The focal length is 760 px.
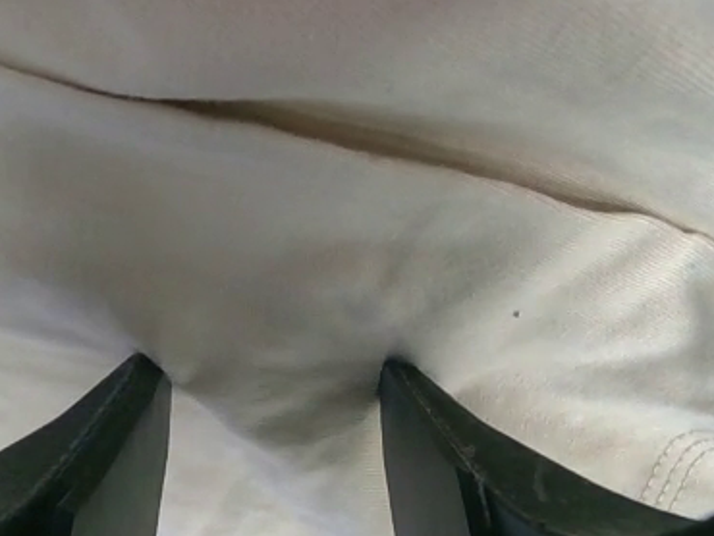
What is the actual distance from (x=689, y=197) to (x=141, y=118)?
0.086 m

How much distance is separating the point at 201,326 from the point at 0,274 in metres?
0.035

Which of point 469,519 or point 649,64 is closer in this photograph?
point 469,519

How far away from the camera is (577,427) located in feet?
0.497

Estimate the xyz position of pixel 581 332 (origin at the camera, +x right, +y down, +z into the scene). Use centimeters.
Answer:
(3.9, 1.1, 13.5)

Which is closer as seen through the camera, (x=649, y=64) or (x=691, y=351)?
(x=649, y=64)

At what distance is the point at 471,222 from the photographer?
12.4 centimetres

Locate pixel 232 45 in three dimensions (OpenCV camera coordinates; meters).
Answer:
(-0.017, -0.031, 0.104)

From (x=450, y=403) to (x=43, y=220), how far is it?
0.071 m

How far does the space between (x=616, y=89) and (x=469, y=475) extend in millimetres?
57

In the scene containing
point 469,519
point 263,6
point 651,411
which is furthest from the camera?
point 651,411

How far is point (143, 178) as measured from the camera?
119mm

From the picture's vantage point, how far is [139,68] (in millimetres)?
107

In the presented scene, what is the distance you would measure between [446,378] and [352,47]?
6.6 centimetres

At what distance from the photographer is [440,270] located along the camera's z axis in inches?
5.04

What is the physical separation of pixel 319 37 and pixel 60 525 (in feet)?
0.227

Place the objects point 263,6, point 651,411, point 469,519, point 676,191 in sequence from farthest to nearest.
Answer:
point 651,411 → point 676,191 → point 263,6 → point 469,519

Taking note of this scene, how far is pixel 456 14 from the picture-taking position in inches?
4.03

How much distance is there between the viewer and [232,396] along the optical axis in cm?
14.2

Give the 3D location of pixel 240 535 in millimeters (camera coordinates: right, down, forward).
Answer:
(-27, 63, 175)

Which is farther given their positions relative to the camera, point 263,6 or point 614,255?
point 614,255

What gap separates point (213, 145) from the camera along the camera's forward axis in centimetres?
11.6

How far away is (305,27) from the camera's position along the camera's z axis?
10.3 cm
